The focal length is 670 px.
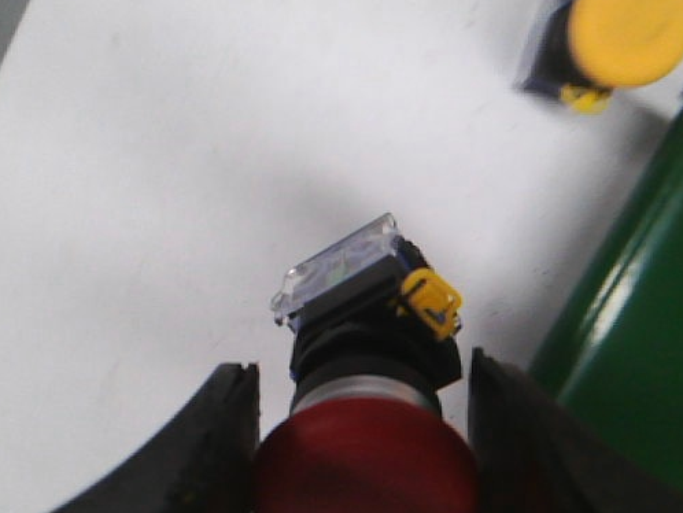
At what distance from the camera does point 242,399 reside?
0.366 ft

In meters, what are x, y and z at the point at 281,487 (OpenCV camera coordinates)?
(-0.010, 0.038, 0.111)

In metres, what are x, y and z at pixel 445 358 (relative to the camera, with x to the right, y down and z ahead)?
(0.024, 0.023, 0.152)

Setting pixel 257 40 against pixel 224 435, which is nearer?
pixel 224 435

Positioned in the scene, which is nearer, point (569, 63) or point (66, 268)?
point (569, 63)

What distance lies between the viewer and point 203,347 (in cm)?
29.4

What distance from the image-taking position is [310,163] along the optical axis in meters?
0.284

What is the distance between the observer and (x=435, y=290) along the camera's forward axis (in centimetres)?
14.8

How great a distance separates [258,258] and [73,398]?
0.331 ft

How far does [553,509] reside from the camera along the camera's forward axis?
0.271 feet

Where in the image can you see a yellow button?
(631, 22)

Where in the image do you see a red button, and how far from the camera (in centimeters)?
[364, 486], 10.9 centimeters

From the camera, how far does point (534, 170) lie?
0.284 m

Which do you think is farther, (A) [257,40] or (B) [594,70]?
(A) [257,40]

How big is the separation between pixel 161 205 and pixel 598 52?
0.179m

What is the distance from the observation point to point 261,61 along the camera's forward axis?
277mm

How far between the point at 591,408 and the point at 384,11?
17.2 cm

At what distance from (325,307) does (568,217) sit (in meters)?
0.173

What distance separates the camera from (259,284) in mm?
291
